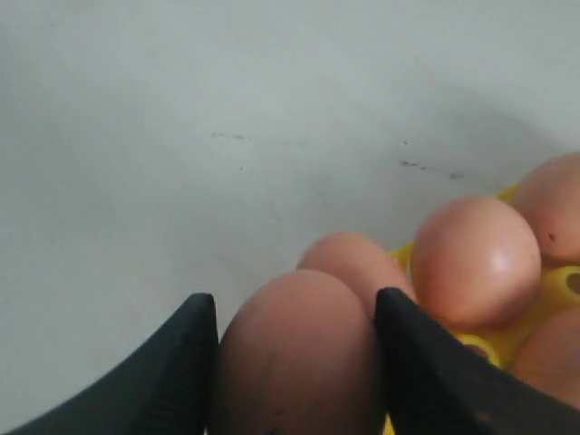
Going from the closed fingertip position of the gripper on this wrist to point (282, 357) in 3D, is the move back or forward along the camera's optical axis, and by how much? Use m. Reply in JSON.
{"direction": "back", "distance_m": 0.030}

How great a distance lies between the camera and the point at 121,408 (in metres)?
0.07

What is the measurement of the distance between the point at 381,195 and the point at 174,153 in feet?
0.46

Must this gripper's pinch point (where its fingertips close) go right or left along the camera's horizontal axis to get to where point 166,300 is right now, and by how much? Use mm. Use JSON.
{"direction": "left", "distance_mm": 64}

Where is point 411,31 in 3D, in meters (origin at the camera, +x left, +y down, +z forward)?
(-0.098, -0.134, 0.357)

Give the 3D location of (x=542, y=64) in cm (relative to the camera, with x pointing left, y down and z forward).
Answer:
(-17.5, -9.4, 31.1)

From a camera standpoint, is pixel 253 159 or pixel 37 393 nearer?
pixel 37 393

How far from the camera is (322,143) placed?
11.29 inches

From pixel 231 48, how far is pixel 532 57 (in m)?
0.23

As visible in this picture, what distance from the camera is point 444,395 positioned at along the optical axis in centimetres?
7.2

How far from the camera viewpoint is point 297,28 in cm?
38.0

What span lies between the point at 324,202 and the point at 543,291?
126 mm

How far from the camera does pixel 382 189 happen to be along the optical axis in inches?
10.09

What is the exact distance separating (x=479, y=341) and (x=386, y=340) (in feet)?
0.18

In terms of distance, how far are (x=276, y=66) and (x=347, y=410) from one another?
0.980 feet

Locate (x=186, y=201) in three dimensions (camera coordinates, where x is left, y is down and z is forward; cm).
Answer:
(6.2, 0.1, 26.9)

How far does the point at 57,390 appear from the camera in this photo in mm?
205

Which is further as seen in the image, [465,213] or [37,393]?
[37,393]

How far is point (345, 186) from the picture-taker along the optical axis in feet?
0.86

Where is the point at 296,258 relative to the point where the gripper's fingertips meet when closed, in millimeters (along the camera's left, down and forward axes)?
(-3, -3, 113)

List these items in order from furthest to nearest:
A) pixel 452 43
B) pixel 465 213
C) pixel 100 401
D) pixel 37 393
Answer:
1. pixel 452 43
2. pixel 37 393
3. pixel 465 213
4. pixel 100 401

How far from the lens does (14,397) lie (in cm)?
20.6

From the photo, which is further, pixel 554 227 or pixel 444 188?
pixel 444 188

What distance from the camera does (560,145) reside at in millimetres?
263

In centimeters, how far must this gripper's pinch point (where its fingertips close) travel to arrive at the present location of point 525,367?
6.9

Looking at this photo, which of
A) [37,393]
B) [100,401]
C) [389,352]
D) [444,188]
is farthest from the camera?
[444,188]

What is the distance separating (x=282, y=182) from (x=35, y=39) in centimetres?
31.2
